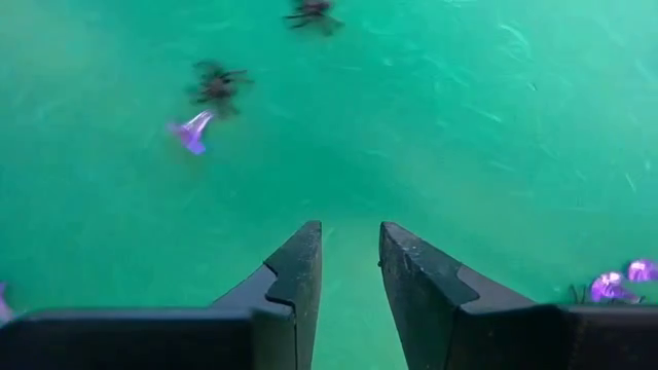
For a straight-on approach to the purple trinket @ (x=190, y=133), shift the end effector 86 millimetres left and 17 millimetres up.
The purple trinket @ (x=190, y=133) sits 186 millimetres from the camera.
